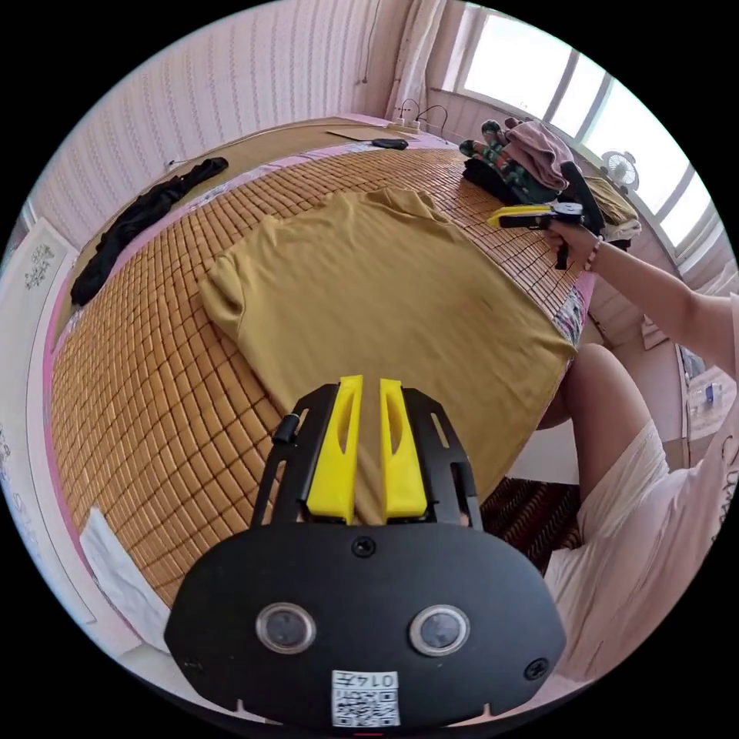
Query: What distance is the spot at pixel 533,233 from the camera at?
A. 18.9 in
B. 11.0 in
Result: A. 18.9 in
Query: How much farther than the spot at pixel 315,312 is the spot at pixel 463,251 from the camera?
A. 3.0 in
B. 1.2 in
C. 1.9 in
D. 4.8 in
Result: A. 3.0 in
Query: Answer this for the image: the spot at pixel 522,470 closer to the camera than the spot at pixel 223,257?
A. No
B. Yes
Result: A. No
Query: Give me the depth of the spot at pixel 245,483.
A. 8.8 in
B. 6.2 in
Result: A. 8.8 in
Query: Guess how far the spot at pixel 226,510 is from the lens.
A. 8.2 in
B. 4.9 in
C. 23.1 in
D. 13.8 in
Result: A. 8.2 in
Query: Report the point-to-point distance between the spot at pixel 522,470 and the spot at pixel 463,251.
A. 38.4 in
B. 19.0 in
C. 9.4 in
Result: A. 38.4 in
